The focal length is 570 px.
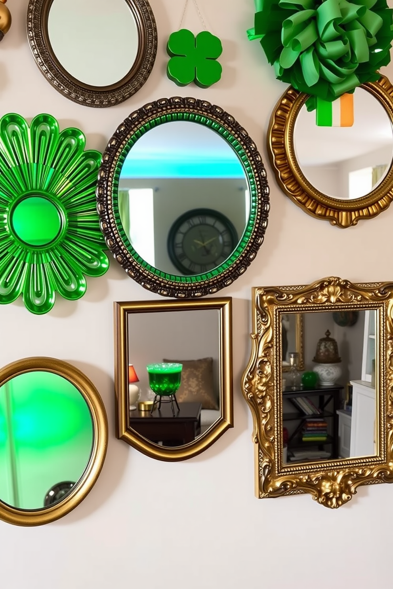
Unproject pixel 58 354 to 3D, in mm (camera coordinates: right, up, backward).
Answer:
(-285, -125, -1178)

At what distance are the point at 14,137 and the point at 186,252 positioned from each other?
16.2 inches

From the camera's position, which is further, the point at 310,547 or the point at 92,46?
the point at 310,547

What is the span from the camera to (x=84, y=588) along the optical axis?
122 cm

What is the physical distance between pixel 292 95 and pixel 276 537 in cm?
103

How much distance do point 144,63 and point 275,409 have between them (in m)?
0.81

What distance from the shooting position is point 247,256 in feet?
4.12

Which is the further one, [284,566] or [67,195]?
[284,566]

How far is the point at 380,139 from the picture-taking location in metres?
1.37

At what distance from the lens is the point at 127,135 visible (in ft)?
3.83

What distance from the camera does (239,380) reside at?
1306 millimetres

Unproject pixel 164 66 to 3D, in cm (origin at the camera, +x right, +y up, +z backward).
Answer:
(-7, 49, -122)

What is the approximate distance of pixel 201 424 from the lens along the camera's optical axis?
1.26 m

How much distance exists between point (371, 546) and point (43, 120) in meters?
1.25

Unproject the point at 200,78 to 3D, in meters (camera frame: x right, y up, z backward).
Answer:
(0.01, 0.46, -1.21)

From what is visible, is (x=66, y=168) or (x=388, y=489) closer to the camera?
(x=66, y=168)

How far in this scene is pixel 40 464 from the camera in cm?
115

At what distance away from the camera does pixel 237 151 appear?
125cm

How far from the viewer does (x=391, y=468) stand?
4.61ft

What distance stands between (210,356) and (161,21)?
729 mm

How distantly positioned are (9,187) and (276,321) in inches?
25.0
